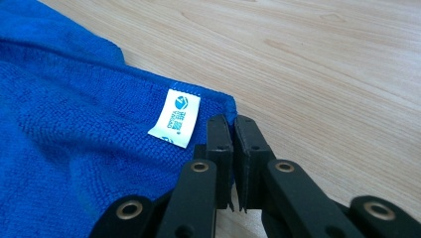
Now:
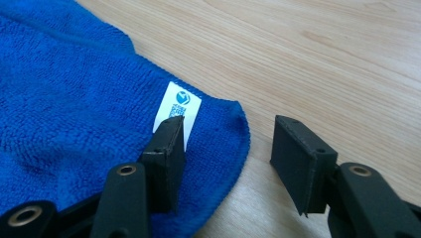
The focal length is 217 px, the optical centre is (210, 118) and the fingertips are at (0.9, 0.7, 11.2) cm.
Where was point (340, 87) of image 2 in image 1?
[291, 86]
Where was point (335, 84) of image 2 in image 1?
[287, 83]
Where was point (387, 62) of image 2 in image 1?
[333, 64]
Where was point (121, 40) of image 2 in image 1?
[115, 51]
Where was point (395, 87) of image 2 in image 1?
[338, 85]
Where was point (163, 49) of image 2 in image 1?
[144, 57]
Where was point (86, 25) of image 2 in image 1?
[86, 39]
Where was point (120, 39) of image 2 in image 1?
[114, 50]
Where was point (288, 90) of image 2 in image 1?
[247, 89]
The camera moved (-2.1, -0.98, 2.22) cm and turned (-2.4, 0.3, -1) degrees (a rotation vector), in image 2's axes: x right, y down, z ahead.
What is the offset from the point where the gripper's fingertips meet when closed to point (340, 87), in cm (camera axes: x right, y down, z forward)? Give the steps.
Same point in image 1: (291, 86)
Lens distortion: small
With the camera's turn undone = (291, 86) rotated by (2.4, -0.3, 1) degrees = (291, 78)
Disparity in x = 291 - 340 = -49 px
Pixels from centre = 291 - 210 = 81 px
Depth = (focal length · move right - pixels from centre · move ahead) / disparity = (217 · (-2.1) - 81 · 2.22) / (-49) = (-455.7 - 179.82) / (-49) = -635.52 / (-49) = 13.0 cm
Right of the camera = (x - centre x) · depth / focal length = (340 - 210) · 13.0 / 217 = 7.8 cm
Down from the camera = (y - centre y) · depth / focal length = (87 - 118) · 13.0 / 217 = -1.9 cm
Offset = (right, down, depth) - fingertips = (7.8, -1.9, 13.0) - (0.9, 0.7, 11.2) = (6.9, -2.6, 1.8) cm
Between the fingers? no
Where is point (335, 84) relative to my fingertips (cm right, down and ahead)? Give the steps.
Same point in image 1: (287, 83)
Lens distortion: small
With the camera's turn undone = (287, 83) rotated by (2.4, -0.3, 1) degrees = (287, 75)
Disparity in x = 287 - 335 = -48 px
Pixels from centre = 287 - 210 = 77 px
Depth = (focal length · move right - pixels from centre · move ahead) / disparity = (217 · (-2.1) - 77 · 2.22) / (-48) = (-455.7 - 170.94) / (-48) = -626.64 / (-48) = 13.1 cm
Right of the camera = (x - centre x) · depth / focal length = (335 - 210) · 13.1 / 217 = 7.5 cm
Down from the camera = (y - centre y) · depth / focal length = (84 - 118) · 13.1 / 217 = -2.1 cm
Offset = (right, down, depth) - fingertips = (7.5, -2.1, 13.1) - (0.9, 0.7, 11.2) = (6.6, -2.8, 1.9) cm
Between the fingers? no
